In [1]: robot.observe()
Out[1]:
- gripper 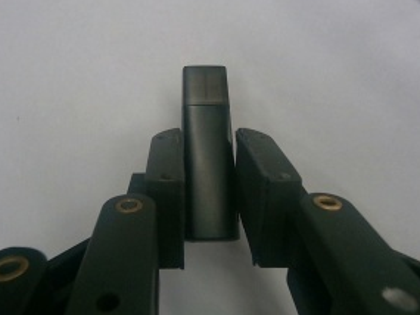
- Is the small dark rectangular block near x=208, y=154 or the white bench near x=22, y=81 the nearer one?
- the small dark rectangular block
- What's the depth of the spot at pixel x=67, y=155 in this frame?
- ~13.3 cm
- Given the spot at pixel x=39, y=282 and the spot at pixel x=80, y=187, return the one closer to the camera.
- the spot at pixel x=39, y=282
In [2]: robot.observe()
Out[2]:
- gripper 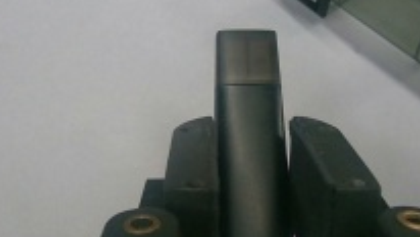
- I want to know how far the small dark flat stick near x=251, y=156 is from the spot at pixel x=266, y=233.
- ~1.9 cm
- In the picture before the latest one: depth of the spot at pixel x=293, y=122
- ~13.3 cm
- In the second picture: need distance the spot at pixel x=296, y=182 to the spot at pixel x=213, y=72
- ~11.5 cm
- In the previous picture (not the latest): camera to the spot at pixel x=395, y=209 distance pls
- ~12.1 cm
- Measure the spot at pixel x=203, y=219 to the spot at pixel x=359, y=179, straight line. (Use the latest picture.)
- ~2.9 cm
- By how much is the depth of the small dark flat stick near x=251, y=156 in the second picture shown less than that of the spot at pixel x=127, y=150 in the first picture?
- 2.7 cm
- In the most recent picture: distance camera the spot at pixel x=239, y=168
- ~10.3 cm
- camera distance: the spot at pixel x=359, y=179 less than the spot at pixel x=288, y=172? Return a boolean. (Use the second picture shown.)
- true
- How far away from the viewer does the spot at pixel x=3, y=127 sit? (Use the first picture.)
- ~13.8 cm
